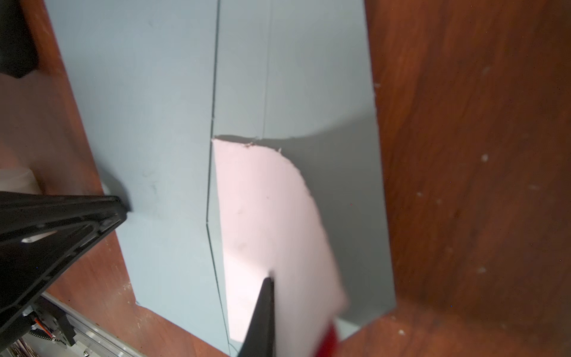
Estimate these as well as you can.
Is the spot at pixel [279, 268] in excess of 20 cm from the lens?
(A) No (B) Yes
-> A
What's the additional depth of the letter near [271, 210] compared with the spot at pixel [370, 142]? No need to be exact.
-> 2 cm.
what is distance of the envelope near [148, 108] to the camera
(A) 9 cm (B) 14 cm
-> A
Estimate the camera's range to the spot at pixel [147, 298].
(A) 17 cm (B) 5 cm (C) 9 cm
-> A
